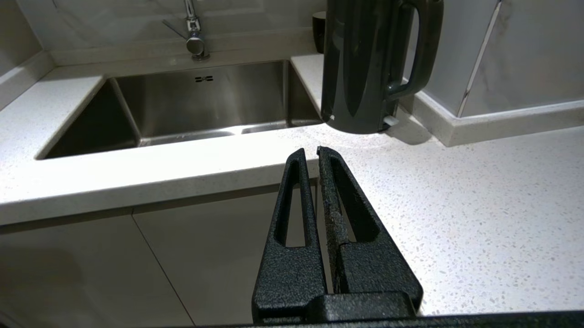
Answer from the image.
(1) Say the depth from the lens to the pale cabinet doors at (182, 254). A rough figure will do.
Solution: 56 centimeters.
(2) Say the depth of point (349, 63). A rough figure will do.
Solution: 44 centimeters.
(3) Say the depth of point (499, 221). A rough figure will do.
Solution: 35 centimeters.
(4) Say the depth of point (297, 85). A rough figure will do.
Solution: 77 centimeters.
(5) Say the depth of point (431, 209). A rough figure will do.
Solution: 37 centimeters.
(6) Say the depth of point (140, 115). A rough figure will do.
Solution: 85 centimeters.
